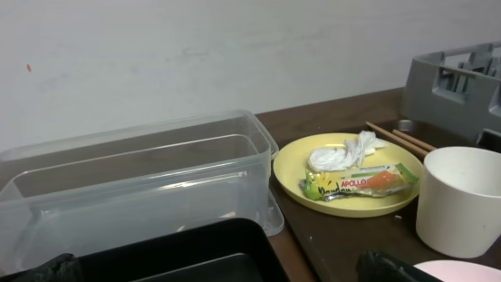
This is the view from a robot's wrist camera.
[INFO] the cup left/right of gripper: right
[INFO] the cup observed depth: 230mm
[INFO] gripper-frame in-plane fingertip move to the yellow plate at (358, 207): right 166mm, then down 124mm
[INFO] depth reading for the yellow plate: 343mm
